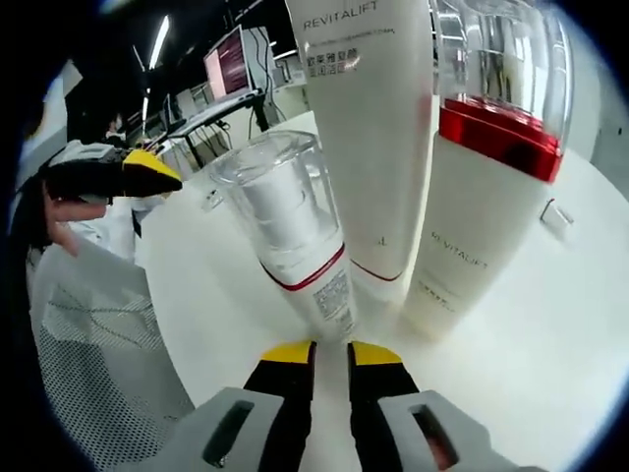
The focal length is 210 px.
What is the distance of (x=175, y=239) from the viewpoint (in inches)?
10.13

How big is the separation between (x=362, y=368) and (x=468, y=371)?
86mm

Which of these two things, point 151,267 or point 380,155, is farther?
point 151,267

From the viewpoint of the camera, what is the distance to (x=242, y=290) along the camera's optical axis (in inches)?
6.82

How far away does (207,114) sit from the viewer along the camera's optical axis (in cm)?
44.8

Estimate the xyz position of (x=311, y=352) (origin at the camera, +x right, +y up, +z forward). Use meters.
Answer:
(-0.008, -0.051, 0.090)

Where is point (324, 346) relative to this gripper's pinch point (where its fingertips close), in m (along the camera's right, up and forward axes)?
(-0.013, -0.014, 0.002)

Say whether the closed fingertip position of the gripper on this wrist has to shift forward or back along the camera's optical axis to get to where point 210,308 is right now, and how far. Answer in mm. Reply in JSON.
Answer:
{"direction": "forward", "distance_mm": 38}

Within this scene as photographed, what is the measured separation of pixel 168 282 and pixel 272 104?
4.312m

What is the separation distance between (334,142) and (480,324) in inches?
5.96

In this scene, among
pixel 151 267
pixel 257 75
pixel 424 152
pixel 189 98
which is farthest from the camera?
pixel 189 98

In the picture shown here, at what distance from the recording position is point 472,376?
0.091 metres

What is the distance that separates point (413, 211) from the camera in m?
0.084

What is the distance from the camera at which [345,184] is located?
3.47 inches

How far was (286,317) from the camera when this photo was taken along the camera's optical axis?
14.9 centimetres

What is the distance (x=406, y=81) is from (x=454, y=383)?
0.513 ft

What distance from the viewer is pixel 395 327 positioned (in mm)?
129

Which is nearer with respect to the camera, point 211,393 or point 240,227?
point 211,393

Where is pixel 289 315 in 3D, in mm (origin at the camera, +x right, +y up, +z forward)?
(-29, -53, 150)

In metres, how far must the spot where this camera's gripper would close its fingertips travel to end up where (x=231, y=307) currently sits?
0.102

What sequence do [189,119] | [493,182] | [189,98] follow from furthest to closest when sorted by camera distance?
[189,98] → [189,119] → [493,182]

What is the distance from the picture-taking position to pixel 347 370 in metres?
0.116

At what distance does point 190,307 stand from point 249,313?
7.5 centimetres

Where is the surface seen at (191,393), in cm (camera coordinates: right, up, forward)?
(-11.2, -12.3, 11.0)

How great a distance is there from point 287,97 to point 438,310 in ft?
13.221

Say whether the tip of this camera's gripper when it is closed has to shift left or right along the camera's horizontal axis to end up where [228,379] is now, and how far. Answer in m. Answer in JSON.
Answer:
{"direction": "left", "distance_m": 0.086}

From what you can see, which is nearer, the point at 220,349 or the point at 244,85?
the point at 220,349
